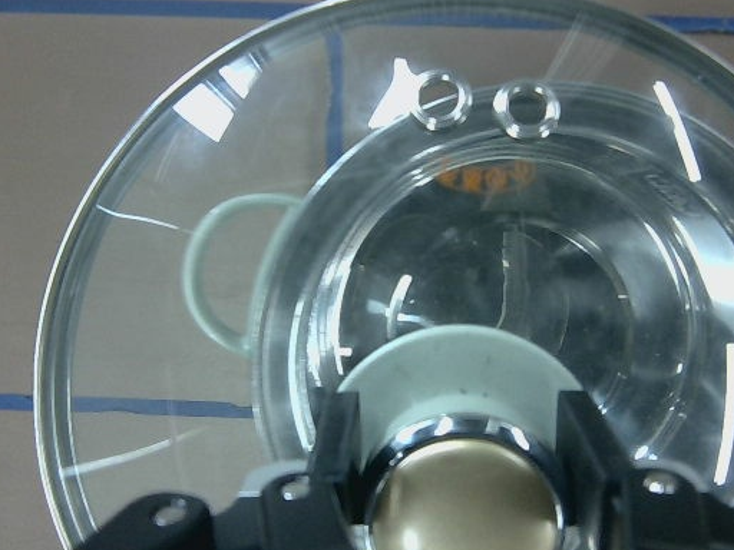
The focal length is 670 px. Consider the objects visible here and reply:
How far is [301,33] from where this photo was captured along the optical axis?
188 mm

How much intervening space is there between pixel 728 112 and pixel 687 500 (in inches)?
4.77

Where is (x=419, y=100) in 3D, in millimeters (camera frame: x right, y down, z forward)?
(15, -50, 192)

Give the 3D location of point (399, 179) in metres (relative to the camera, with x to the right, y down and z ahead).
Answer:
(0.009, -0.028, 0.195)

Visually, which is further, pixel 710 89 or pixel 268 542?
pixel 710 89

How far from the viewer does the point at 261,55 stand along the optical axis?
0.627 ft

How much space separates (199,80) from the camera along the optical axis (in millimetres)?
195

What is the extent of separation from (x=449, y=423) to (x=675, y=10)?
0.347m

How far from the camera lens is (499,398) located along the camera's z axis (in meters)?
0.144

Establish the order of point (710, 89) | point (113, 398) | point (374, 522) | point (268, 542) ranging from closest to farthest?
1. point (268, 542)
2. point (374, 522)
3. point (710, 89)
4. point (113, 398)

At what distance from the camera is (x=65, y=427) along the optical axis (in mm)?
201

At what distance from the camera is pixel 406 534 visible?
0.428 feet

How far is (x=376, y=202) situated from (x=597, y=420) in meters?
0.092

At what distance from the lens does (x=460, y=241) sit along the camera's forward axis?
0.652 ft

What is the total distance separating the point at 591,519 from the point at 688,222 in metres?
0.103

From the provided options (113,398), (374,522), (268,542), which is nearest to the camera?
(268,542)

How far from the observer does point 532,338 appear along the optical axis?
0.202 m

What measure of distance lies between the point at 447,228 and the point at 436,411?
74mm

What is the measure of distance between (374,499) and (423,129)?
0.105m

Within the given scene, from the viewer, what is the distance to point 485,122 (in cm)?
18.9

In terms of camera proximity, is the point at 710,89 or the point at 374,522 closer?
the point at 374,522

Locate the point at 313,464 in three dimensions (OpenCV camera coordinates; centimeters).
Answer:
(-1.0, 3.4, 12.1)

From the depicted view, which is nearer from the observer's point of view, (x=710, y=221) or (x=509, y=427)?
(x=509, y=427)
